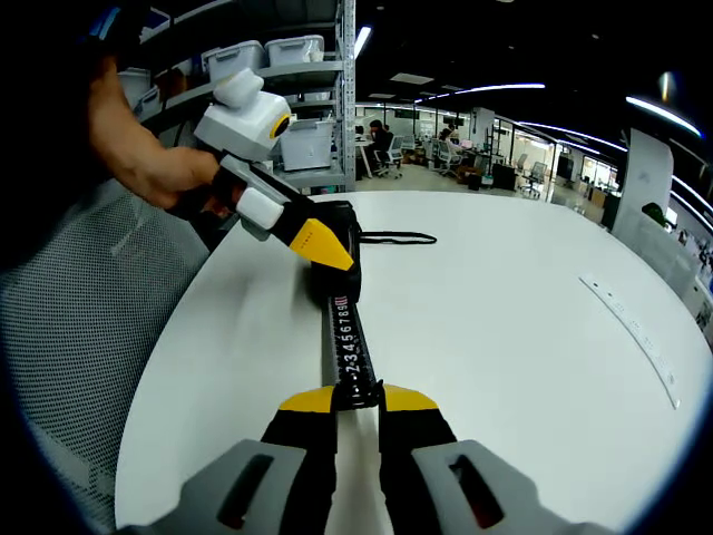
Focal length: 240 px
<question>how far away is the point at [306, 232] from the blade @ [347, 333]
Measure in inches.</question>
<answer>Somewhere around 3.3in.</answer>
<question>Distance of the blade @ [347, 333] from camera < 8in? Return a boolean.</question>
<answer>True</answer>
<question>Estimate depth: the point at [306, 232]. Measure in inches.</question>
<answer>The camera is 7.1in from the point at [306, 232].</answer>
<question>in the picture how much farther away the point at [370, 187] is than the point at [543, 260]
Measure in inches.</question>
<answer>Just about 130.3in.</answer>
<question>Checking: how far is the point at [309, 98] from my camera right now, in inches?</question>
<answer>64.3in from the camera.</answer>
